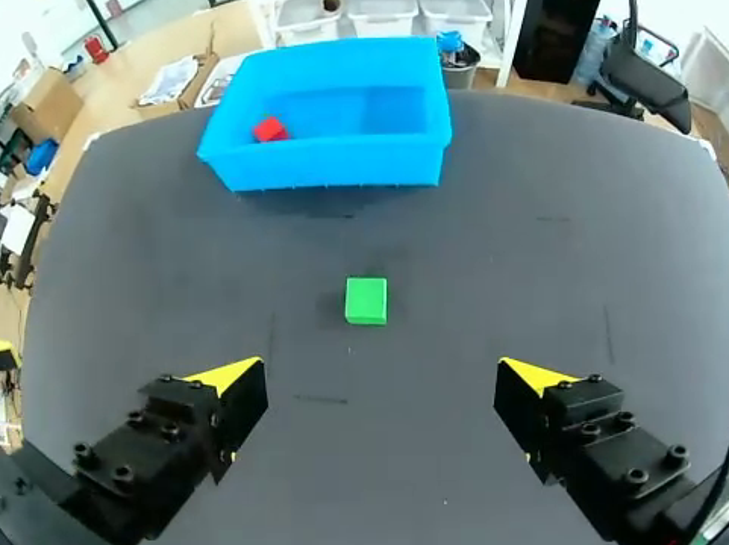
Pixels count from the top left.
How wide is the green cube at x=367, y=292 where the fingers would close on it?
around 28 mm
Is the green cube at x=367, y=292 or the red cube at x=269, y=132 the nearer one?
the green cube
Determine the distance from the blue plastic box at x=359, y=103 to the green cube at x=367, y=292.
around 234 mm
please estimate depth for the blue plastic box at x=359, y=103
around 345 mm
